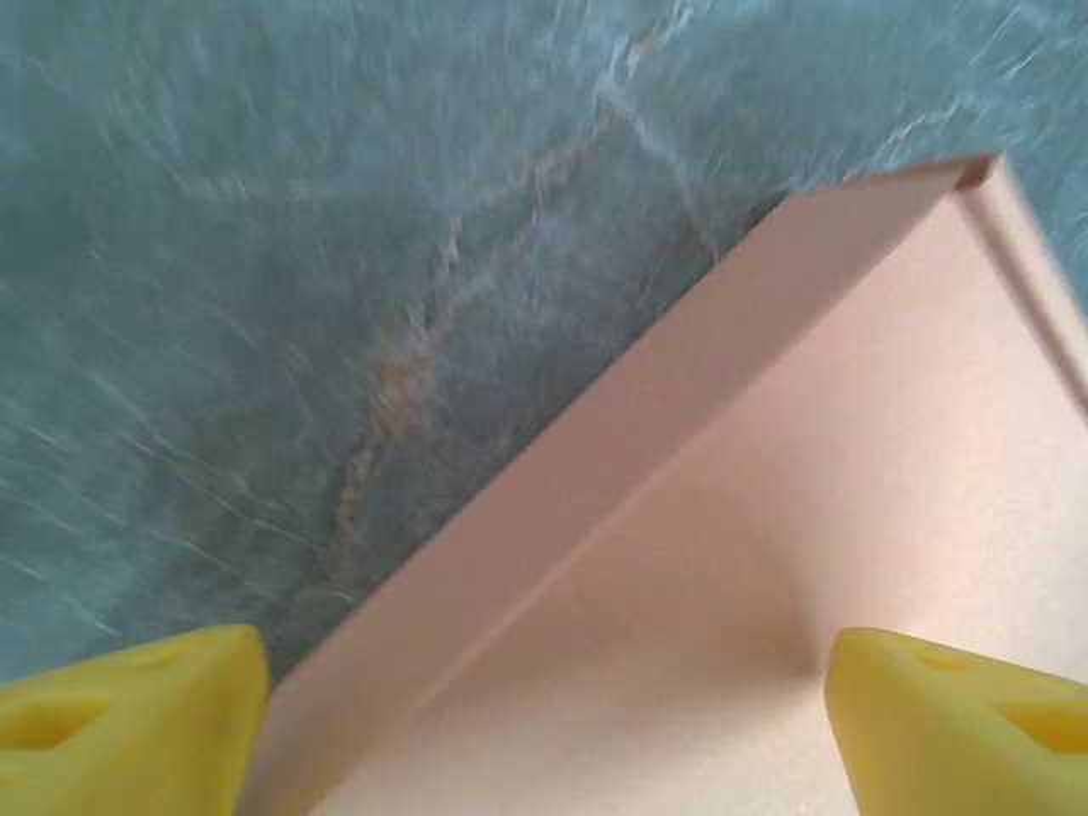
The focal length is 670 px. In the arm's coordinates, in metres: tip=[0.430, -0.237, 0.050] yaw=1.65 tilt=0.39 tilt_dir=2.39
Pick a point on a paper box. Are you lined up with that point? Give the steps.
Paper box: at (840, 441)
Where the gripper would land: (544, 657)
Error right in the image: about 0.039 m
Error up in the image: about 0.029 m
Image right, in the arm's axes = (cos(yaw), sin(yaw)) = (cos(1.65), sin(1.65)) = (-0.079, 0.997)
Image up, in the arm's axes = (-sin(yaw), cos(yaw)) = (-0.997, -0.079)
Move = error right * image right + error up * image up = 0.039 * (-0.079, 0.997) + 0.029 * (-0.997, -0.079) = (-0.032, 0.037) m
Target = tip + move = (0.430, -0.237) + (-0.032, 0.037) = (0.398, -0.200) m
Length of the move = sqrt((-0.032)^2 + 0.037^2) = 0.049 m
Lined up (within 0.02 m)? 0.049 >= 0.02, so no
